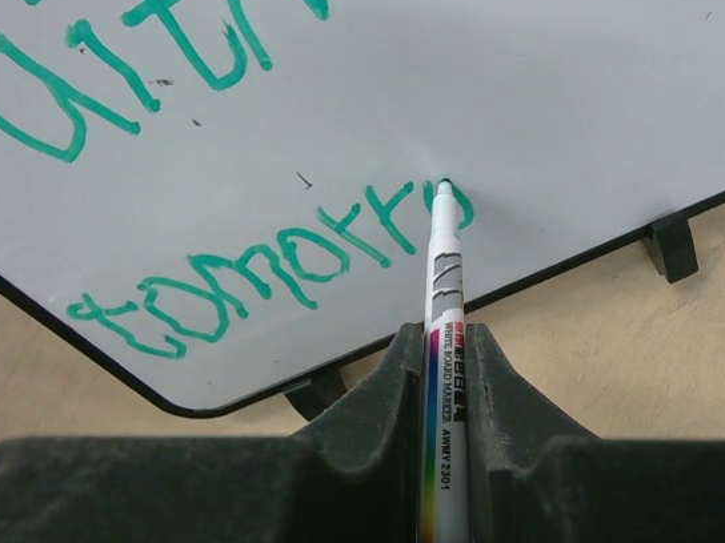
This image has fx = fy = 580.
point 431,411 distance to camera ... 11.2 cm
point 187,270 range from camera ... 21.5 cm
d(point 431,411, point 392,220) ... 10.2 cm
